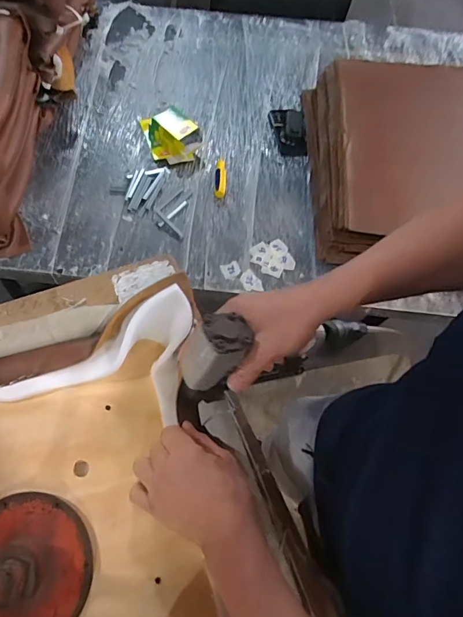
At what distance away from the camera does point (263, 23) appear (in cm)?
137.0

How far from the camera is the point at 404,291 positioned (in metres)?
0.46

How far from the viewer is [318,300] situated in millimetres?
455

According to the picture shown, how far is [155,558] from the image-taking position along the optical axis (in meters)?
0.48

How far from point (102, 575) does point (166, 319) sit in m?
0.29

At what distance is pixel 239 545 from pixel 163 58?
4.434ft

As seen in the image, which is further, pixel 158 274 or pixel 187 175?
pixel 187 175

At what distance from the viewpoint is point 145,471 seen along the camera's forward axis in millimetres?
473

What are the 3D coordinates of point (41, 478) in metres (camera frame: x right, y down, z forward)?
(-0.225, 0.197, 0.478)

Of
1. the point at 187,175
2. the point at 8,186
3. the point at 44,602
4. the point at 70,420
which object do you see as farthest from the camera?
the point at 187,175

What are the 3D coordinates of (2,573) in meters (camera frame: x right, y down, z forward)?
(-0.207, 0.236, 0.364)

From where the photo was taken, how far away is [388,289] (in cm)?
45.5

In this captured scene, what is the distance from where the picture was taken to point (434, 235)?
0.43m

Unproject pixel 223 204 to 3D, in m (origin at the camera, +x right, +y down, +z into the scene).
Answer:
(-0.029, -0.275, 1.095)

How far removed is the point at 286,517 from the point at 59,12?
113.9 cm

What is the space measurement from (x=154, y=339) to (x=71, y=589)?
0.955 feet

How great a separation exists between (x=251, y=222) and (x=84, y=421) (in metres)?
0.71

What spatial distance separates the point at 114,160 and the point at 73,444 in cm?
82.6

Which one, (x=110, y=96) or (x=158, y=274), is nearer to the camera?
(x=158, y=274)

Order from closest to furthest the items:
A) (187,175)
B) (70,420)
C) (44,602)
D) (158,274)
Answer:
(44,602), (70,420), (158,274), (187,175)

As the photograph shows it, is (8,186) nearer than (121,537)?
No

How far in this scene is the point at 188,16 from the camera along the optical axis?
132.1cm

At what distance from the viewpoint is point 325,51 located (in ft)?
4.51
